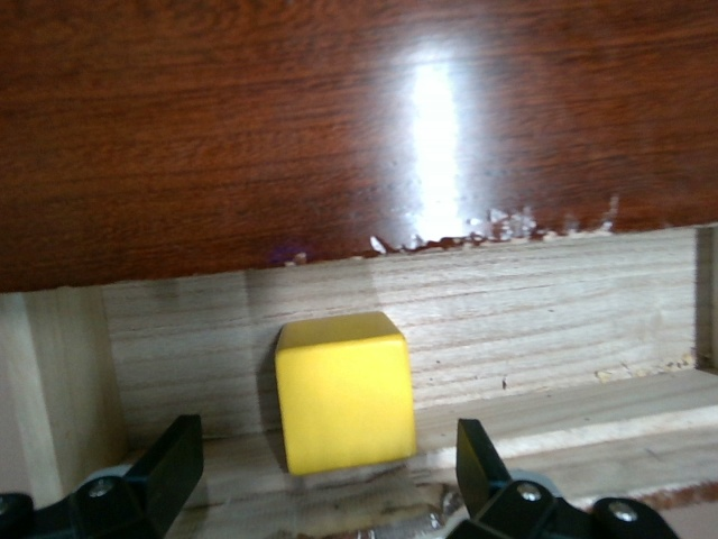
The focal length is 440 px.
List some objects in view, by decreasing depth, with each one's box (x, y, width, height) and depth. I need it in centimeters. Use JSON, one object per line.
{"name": "wooden drawer", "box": [0, 228, 718, 309], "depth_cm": 22.1}
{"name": "yellow cube", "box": [276, 312, 140, 163], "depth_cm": 15.7}

